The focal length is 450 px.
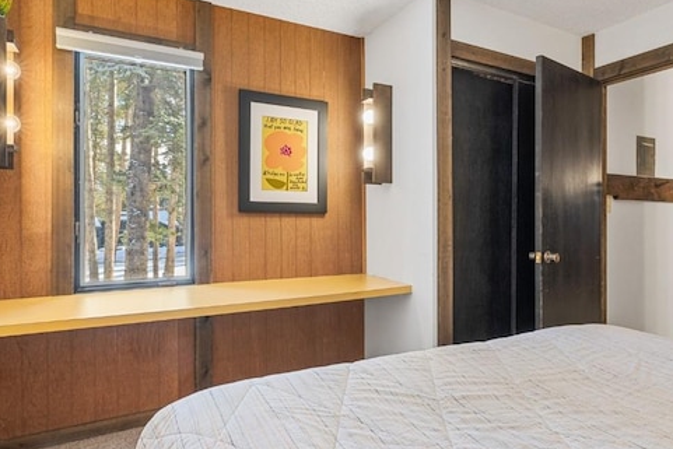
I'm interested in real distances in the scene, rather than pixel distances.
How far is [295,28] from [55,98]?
4.89 ft

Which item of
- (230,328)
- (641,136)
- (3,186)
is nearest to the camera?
(3,186)

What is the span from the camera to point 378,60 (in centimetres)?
308

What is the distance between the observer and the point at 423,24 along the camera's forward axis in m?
2.64

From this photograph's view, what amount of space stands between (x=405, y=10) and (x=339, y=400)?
97.3 inches

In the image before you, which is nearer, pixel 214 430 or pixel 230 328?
pixel 214 430

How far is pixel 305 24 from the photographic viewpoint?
303 centimetres

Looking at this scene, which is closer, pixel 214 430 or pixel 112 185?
pixel 214 430

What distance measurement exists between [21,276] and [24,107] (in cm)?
87

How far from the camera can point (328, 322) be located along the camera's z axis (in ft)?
10.3

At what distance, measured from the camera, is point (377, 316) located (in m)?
3.13

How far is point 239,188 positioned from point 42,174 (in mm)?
1024

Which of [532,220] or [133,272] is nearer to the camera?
[133,272]

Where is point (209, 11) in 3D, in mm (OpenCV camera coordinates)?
(-764, -1287, 2747)

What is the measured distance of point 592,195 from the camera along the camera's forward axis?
2.96 metres

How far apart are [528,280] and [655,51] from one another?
1.68 meters

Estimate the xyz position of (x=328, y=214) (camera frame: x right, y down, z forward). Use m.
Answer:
(-0.05, -0.07, 3.18)

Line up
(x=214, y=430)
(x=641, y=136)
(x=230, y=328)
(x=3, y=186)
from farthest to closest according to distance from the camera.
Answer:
1. (x=641, y=136)
2. (x=230, y=328)
3. (x=3, y=186)
4. (x=214, y=430)

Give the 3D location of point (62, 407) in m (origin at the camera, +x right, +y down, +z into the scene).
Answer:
(-1.43, 0.96, 2.47)

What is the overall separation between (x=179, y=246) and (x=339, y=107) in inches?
56.0

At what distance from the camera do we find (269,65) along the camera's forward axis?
2945mm

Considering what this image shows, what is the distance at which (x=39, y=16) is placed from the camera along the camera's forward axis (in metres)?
2.40

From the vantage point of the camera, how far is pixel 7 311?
2.10m
